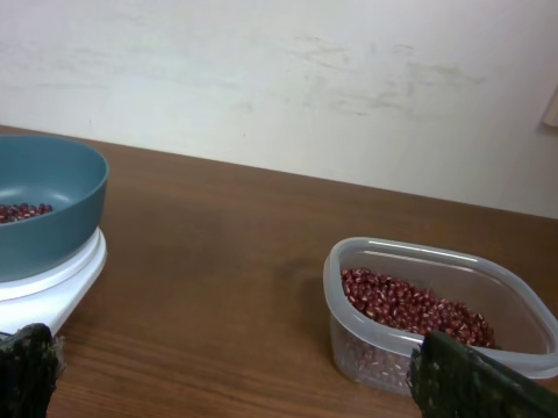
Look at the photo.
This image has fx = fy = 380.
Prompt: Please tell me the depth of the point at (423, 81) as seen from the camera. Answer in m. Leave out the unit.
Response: 0.554

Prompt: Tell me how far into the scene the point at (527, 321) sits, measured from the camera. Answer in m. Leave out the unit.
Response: 0.300

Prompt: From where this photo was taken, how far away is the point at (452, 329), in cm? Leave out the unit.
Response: 32.5

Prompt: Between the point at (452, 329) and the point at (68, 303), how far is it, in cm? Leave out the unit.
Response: 31.4

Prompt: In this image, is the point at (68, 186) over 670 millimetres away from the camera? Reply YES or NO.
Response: NO.

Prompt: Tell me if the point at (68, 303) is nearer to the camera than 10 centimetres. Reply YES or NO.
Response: NO.

